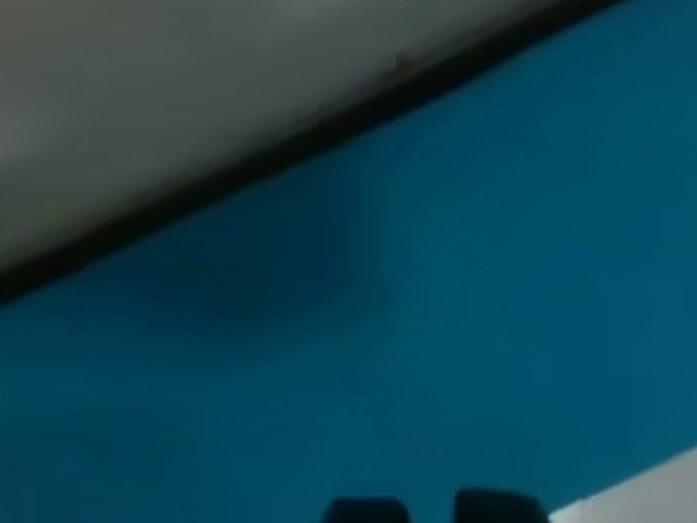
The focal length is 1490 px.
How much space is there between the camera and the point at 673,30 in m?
0.15

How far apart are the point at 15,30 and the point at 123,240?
2.4 centimetres

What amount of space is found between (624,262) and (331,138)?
0.112 ft

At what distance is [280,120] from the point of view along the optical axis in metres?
0.16

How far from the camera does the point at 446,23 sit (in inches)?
6.17

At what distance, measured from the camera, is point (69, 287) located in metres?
0.15

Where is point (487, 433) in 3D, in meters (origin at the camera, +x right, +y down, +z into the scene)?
(0.015, 0.019, 0.161)

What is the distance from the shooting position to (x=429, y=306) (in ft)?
0.51

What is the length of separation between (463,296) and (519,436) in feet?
0.06

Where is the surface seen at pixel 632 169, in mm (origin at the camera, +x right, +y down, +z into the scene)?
(30, -10, 155)

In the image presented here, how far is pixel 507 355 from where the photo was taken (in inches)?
6.25

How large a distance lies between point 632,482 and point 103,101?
0.07m

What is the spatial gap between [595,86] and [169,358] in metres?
0.05

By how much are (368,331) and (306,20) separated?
33 millimetres

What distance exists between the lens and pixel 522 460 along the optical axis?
16.3 centimetres

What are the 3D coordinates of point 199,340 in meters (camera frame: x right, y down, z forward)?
(-0.015, 0.008, 0.154)

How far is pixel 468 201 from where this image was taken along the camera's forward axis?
0.504 ft

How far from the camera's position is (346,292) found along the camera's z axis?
15.5 centimetres
